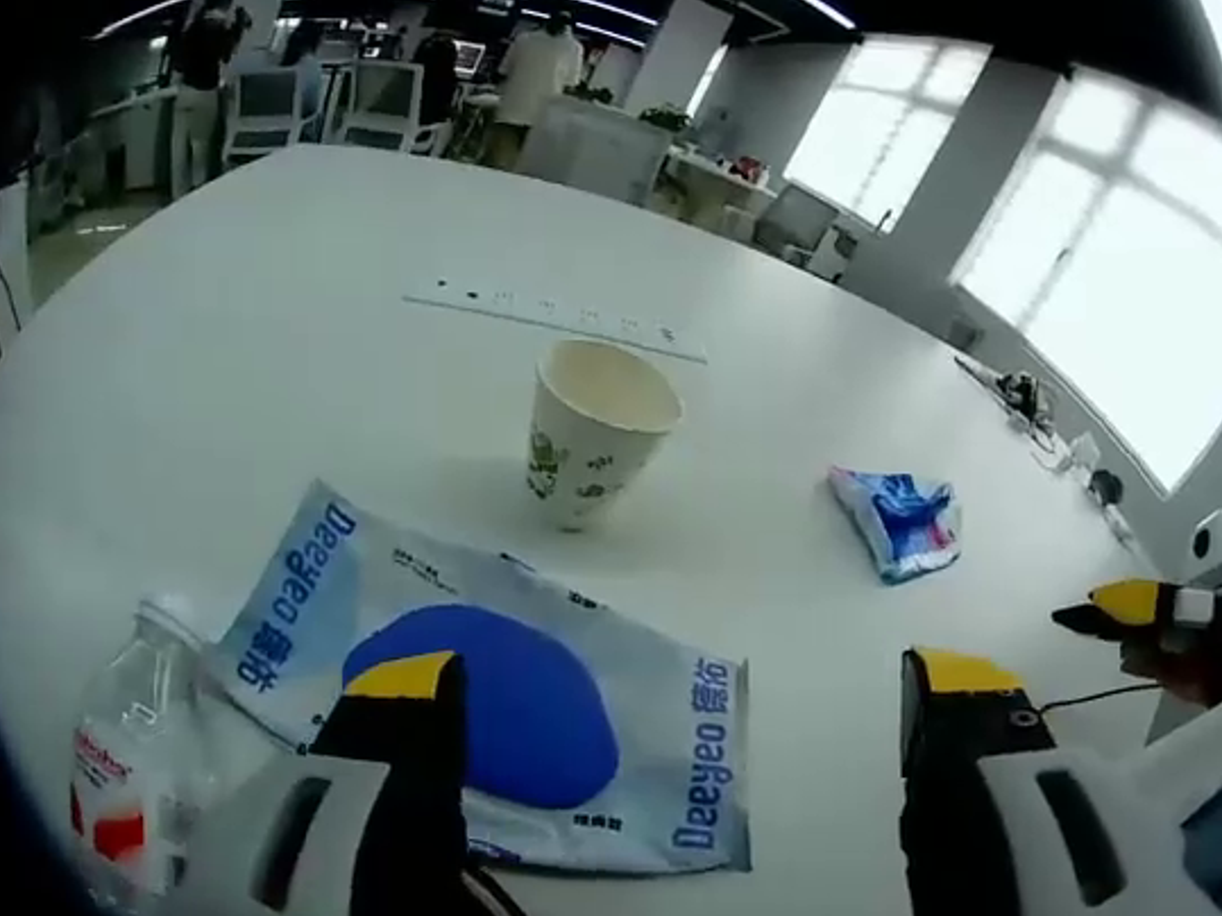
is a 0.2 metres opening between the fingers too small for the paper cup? nope
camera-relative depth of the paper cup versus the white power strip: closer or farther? closer
